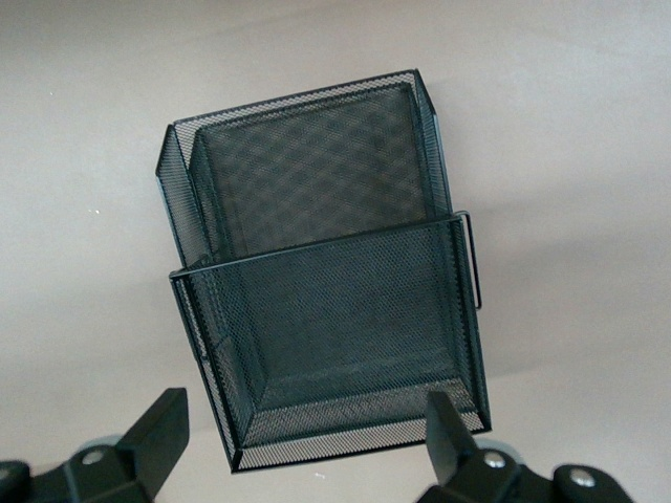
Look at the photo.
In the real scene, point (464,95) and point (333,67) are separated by 0.148 meters, point to point.
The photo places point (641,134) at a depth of 0.451 meters.
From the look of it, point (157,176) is 0.347 meters from the camera.
